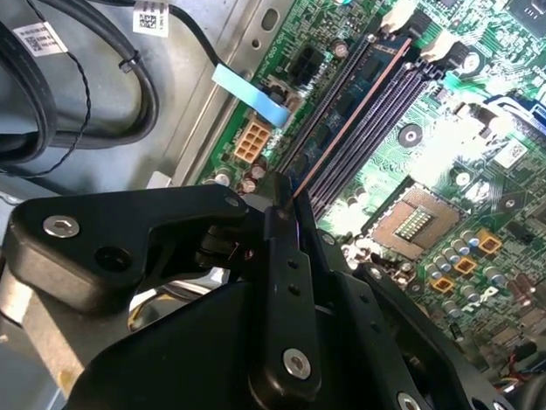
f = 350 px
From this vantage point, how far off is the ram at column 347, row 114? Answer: In camera coordinates, the ram at column 347, row 114 has a depth of 15.8 centimeters.
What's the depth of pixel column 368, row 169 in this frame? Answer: The scene depth at pixel column 368, row 169 is 17.8 centimeters.
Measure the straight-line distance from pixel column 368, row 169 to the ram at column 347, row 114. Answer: The actual distance between pixel column 368, row 169 and the ram at column 347, row 114 is close to 3.4 centimeters.
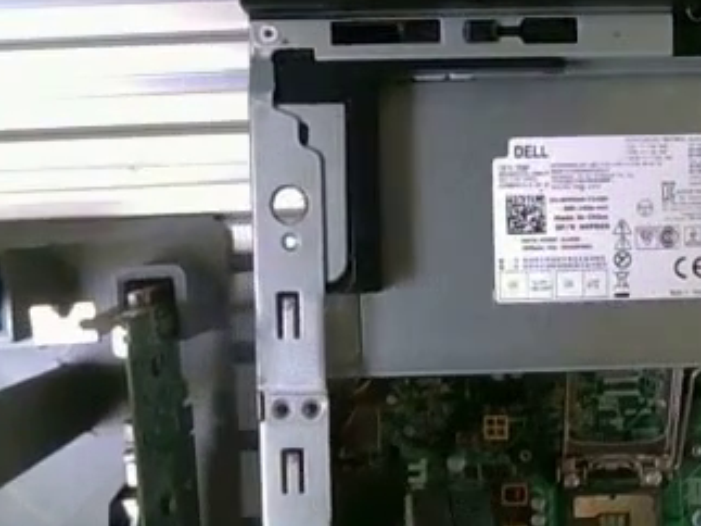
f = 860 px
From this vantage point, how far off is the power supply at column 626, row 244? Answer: In camera coordinates, the power supply at column 626, row 244 has a depth of 22.1 centimeters.
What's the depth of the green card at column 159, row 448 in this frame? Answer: The scene depth at the green card at column 159, row 448 is 32.0 centimeters.
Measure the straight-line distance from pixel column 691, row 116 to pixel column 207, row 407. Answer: The actual distance between pixel column 691, row 116 and pixel column 207, row 407 is close to 24.3 centimeters.
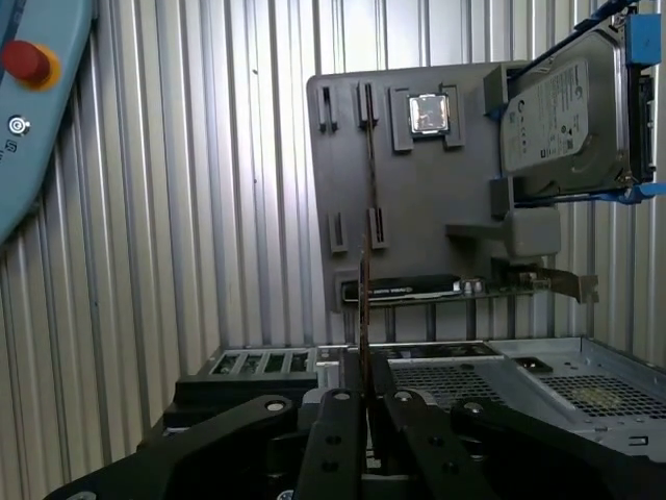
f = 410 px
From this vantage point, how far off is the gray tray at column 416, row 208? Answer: In camera coordinates, the gray tray at column 416, row 208 has a depth of 37.3 centimeters.
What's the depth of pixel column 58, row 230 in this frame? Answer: The scene depth at pixel column 58, row 230 is 37.5 centimeters.
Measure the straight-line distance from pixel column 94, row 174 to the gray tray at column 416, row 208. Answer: The actual distance between pixel column 94, row 174 and the gray tray at column 416, row 208 is close to 29.5 centimeters.
